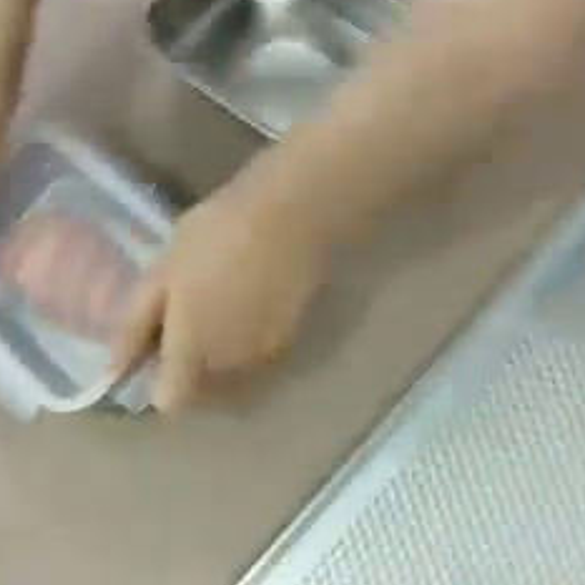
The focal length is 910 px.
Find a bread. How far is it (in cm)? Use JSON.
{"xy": [56, 262], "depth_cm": 55.6}
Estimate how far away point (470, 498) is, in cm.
53.8
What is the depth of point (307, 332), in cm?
57.5
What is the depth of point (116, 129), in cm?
62.8
